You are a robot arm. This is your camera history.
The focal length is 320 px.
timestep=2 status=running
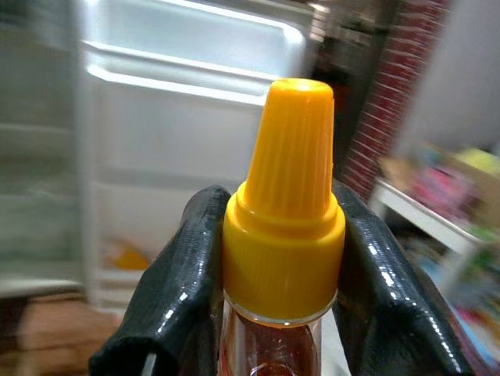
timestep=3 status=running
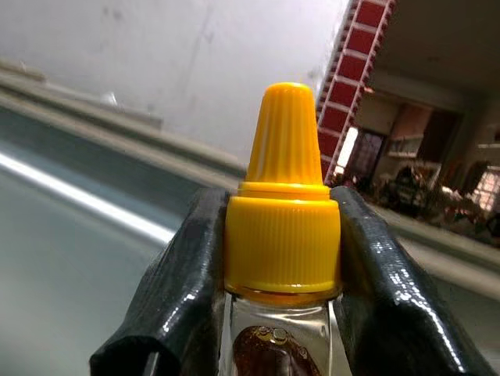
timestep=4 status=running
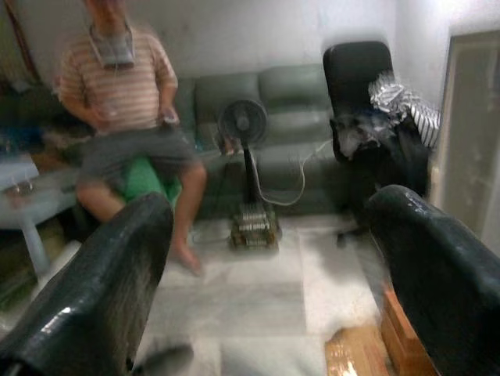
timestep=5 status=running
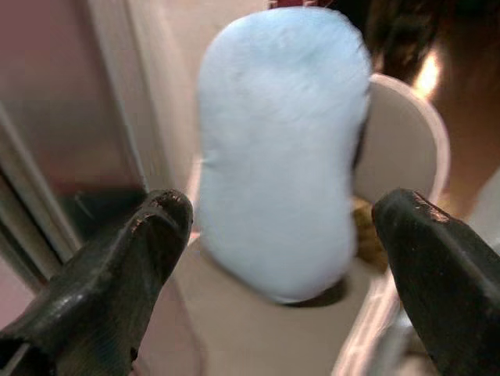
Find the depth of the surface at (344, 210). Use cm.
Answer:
About 44 cm.
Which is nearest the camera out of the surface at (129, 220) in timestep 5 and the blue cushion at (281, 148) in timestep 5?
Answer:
The surface at (129, 220) in timestep 5.
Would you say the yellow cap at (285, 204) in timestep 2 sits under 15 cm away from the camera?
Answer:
Yes.
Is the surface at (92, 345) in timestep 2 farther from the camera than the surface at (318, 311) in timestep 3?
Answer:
Yes.
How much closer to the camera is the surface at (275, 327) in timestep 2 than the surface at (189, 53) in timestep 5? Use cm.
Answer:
55 cm.
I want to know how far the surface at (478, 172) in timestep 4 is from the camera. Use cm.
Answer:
About 81 cm.
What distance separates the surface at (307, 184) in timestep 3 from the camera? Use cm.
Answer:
About 7 cm.
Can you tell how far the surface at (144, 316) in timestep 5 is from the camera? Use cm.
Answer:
About 7 cm.
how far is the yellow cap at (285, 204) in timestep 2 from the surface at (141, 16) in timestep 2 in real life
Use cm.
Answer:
About 54 cm.
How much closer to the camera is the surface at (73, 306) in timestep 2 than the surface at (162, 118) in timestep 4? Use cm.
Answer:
58 cm.
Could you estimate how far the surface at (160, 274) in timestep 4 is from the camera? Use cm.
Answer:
About 9 cm.
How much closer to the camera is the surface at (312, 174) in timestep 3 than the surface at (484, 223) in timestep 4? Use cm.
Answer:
78 cm.
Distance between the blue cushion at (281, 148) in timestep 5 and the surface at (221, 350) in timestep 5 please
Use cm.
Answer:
About 31 cm.
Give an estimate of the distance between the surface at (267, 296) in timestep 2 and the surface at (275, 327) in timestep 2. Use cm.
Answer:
About 1 cm.
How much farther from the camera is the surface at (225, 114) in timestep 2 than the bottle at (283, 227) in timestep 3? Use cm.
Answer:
50 cm.
